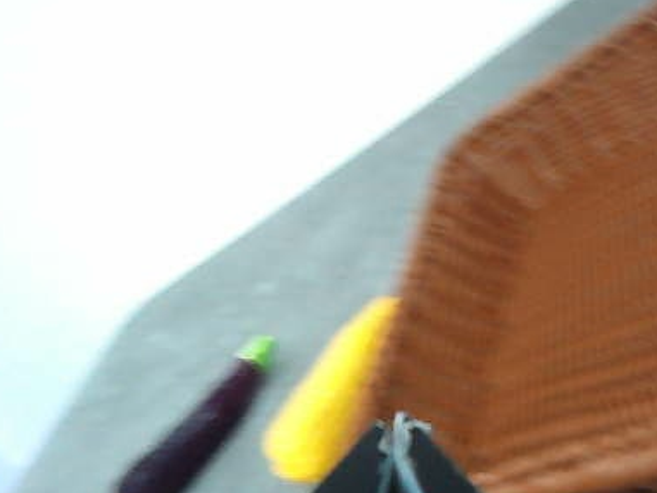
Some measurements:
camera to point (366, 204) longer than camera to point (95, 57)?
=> no
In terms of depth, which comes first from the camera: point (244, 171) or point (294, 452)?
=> I'd say point (294, 452).
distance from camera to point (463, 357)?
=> 0.397 meters, roughly.
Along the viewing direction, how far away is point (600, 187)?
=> It's 0.432 meters away.
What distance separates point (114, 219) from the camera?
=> About 1.035 meters.
